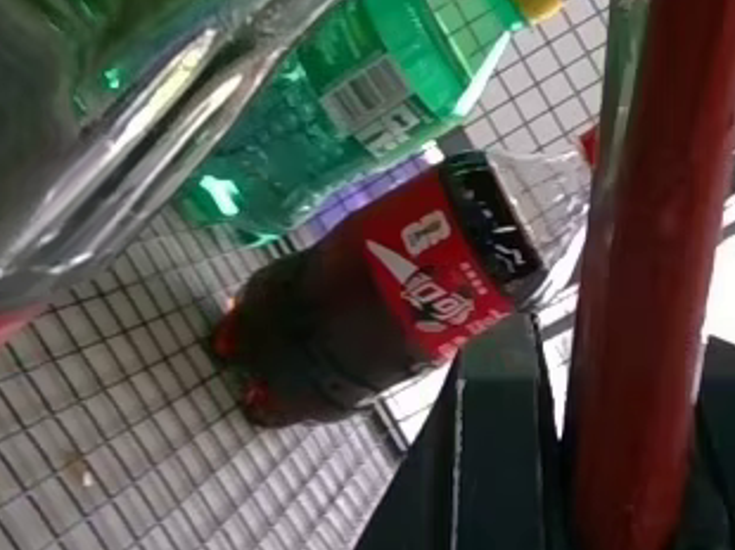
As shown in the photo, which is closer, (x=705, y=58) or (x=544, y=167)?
(x=705, y=58)

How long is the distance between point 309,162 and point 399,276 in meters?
0.068

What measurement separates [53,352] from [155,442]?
39 millimetres

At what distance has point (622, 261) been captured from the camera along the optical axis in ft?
0.195

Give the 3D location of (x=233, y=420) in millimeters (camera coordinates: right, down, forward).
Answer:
(-43, 48, 317)

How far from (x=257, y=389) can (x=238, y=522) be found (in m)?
0.052

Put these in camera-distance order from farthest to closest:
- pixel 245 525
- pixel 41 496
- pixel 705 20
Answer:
pixel 245 525 → pixel 41 496 → pixel 705 20

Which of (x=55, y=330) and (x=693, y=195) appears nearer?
(x=693, y=195)

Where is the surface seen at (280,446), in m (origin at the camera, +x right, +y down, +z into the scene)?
(-0.030, 0.060, 0.334)

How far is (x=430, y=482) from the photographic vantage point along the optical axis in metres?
0.070

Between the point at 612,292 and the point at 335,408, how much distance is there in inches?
10.26

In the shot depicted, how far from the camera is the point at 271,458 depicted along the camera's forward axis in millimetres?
323

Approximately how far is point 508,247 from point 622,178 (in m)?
0.234

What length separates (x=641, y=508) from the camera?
6.2cm

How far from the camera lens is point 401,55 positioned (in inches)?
13.16

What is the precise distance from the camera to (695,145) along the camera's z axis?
0.185 ft

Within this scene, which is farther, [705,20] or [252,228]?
[252,228]

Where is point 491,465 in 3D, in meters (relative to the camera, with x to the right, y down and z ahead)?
(0.009, 0.014, 0.070)

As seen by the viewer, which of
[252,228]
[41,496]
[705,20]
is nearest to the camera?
[705,20]

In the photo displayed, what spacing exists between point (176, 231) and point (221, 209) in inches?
0.85

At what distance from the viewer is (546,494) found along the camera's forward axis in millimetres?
69

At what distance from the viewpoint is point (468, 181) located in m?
0.303

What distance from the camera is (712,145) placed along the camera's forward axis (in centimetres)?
5.6
